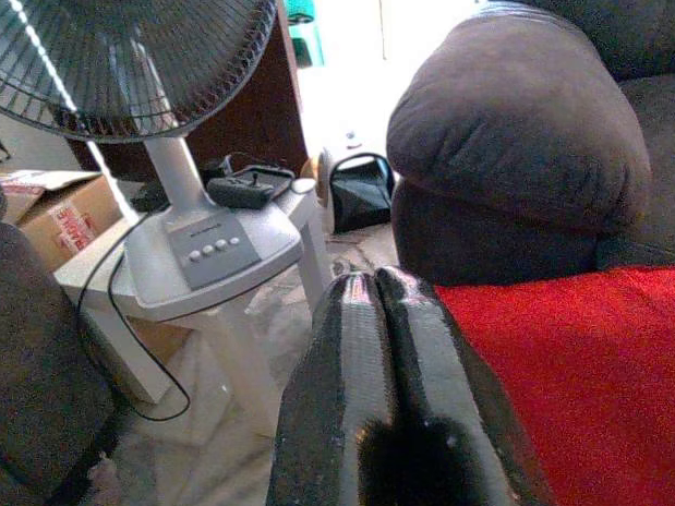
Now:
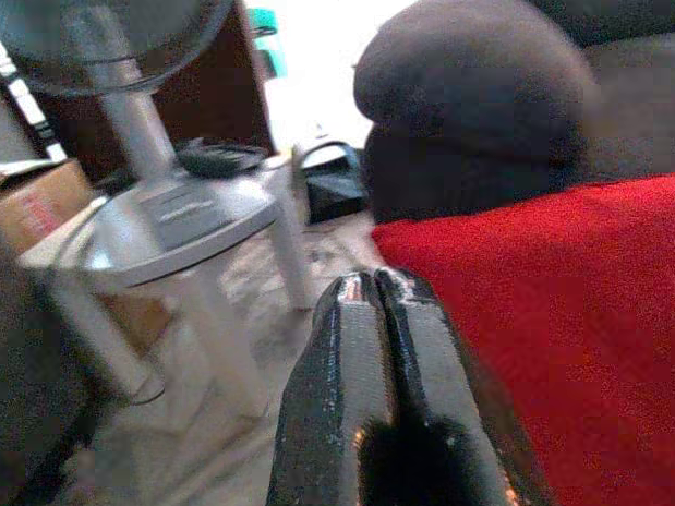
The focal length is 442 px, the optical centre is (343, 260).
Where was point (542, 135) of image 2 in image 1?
[584, 210]
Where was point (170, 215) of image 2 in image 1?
[198, 251]
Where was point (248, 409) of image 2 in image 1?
[266, 428]
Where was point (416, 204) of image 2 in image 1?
[446, 257]
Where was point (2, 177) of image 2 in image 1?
[41, 192]
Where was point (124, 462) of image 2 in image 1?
[147, 472]
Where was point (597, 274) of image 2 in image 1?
[633, 371]
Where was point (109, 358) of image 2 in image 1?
[135, 370]
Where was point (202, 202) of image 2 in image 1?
[230, 239]
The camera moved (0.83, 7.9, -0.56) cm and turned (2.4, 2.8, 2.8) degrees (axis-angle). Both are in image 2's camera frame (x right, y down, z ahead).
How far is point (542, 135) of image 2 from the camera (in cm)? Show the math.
Match in image 1: (584, 210)
Lens distortion: small
Without the rotation = (584, 210) rotated by (-2.4, -2.8, -2.8) degrees = (554, 219)
Shift in y = 219 − 135 = 84 px
Pixels from centre = 219 − 260 = -41 px
Depth = (focal length × move down − pixels from centre × move ahead) / shift = (442 × 7.9 − (-41) × (-0.56)) / 84 = (3491.8 − 22.96) / 84 = 3468.84 / 84 = 41.3 cm
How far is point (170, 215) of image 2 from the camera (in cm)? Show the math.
Match in image 1: (198, 251)
Lens distortion: small
Without the rotation = (198, 251) rotated by (-2.4, -2.8, -2.8) degrees = (174, 277)
Shift in y = 277 − 215 = 62 px
Pixels from centre = 277 − 260 = 17 px
Depth = (focal length × move down − pixels from centre × move ahead) / shift = (442 × 7.9 − 17 × (-0.56)) / 62 = (3491.8 − (-9.52)) / 62 = 3501.32 / 62 = 56.5 cm
